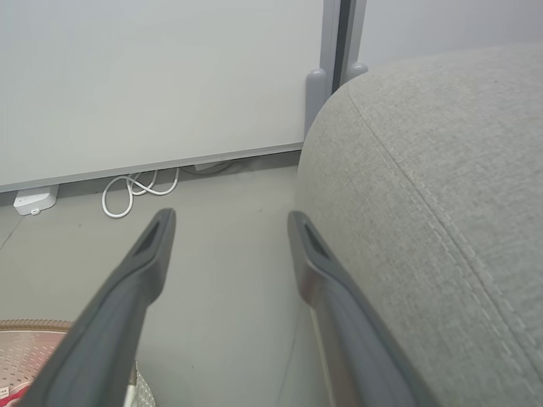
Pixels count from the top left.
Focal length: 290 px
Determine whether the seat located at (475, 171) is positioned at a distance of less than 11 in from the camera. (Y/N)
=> Y.
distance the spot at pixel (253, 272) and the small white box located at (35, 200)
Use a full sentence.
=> The 3D distance between the spot at pixel (253, 272) and the small white box located at (35, 200) comes to 23.3 in.
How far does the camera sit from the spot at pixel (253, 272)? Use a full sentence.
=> The photo places the spot at pixel (253, 272) at a depth of 20.4 in.
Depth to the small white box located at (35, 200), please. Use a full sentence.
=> The depth at the small white box located at (35, 200) is 25.2 in.
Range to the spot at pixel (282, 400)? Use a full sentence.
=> The estimated depth of the spot at pixel (282, 400) from the camera is 14.9 in.
